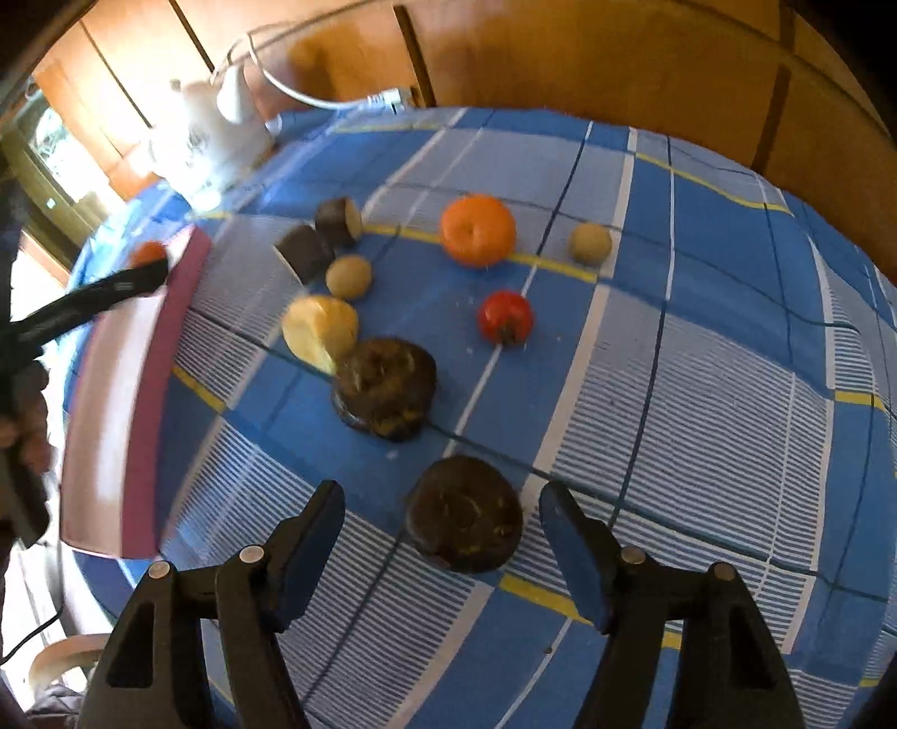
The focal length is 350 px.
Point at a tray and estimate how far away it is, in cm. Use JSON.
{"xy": [167, 313], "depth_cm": 20.6}
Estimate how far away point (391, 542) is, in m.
0.138
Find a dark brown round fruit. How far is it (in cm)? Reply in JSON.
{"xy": [465, 513], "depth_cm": 11.6}
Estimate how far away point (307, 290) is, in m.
0.208
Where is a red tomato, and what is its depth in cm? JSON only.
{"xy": [504, 316], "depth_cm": 15.0}
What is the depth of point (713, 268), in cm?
15.5
